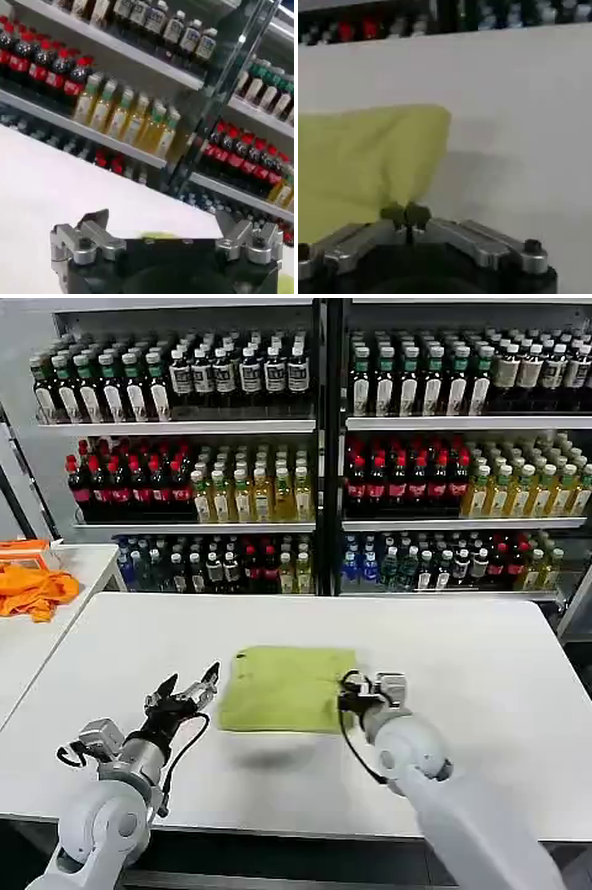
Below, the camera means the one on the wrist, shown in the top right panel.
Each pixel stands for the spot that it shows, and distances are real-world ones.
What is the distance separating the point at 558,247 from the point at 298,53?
0.412 meters

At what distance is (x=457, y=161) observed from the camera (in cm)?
27.7

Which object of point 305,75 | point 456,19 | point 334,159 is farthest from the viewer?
point 456,19

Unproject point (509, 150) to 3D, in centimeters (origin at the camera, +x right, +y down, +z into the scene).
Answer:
(4.8, 0.3, 28.2)

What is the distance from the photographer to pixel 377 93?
36.4 cm

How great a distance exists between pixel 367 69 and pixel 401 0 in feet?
2.697

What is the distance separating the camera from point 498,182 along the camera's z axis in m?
0.257

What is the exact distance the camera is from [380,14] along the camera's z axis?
1078 millimetres

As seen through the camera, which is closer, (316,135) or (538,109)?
(316,135)

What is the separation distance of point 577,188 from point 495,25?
0.845 meters

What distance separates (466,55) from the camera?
0.406 meters

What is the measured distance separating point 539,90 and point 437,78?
103 mm

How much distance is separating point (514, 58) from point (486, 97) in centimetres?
8.1

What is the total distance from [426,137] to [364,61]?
213 mm

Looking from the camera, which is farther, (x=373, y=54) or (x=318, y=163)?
(x=373, y=54)

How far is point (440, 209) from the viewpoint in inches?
9.55

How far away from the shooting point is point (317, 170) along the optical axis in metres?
0.262

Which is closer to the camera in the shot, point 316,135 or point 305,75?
point 316,135

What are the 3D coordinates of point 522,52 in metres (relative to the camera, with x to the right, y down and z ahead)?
(0.083, -0.103, 0.399)

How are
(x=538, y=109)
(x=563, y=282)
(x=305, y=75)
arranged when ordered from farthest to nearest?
(x=305, y=75)
(x=538, y=109)
(x=563, y=282)

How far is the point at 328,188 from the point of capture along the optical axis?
251 mm

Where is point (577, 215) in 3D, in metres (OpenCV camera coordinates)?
(0.081, 0.042, 0.231)

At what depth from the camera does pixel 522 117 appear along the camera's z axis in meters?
0.312
